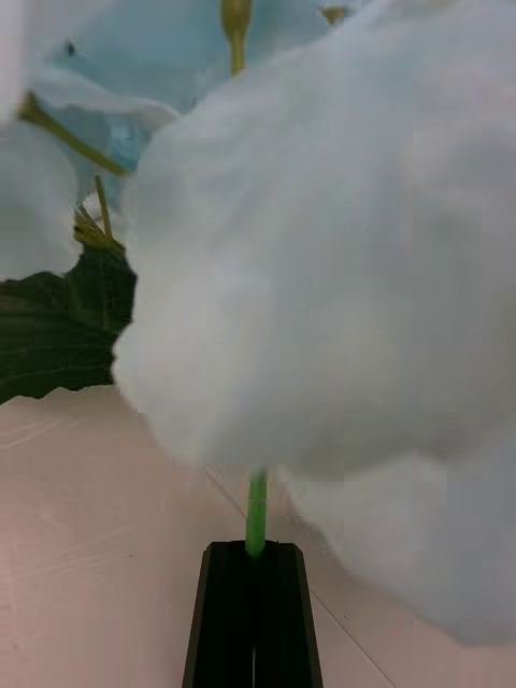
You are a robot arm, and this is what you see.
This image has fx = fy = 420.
Looking through the camera, the spot at (42,618) is about 11.8 cm away.
The scene depth at the spot at (27,572) is 12.0 cm.
The distance from the camera to the spot at (17,585) is 12.0 cm.
The depth of the spot at (445,646) is 11.5 cm.
The camera sees the spot at (119,626) at a depth of 11.8 cm.
Depth comparison of the spot at (248,481) and the spot at (298,628): the farther is the spot at (248,481).
